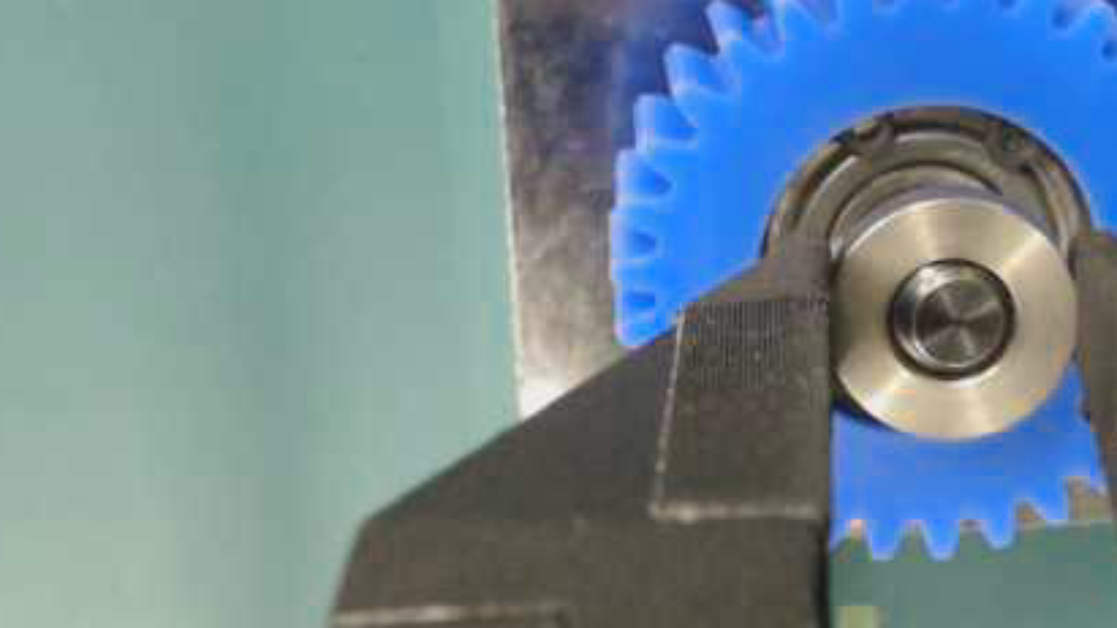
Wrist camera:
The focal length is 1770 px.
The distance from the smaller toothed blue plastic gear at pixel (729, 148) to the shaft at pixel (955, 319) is 3.0 cm.
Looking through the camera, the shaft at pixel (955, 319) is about 16.5 cm away.
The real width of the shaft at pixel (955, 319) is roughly 1.2 cm.
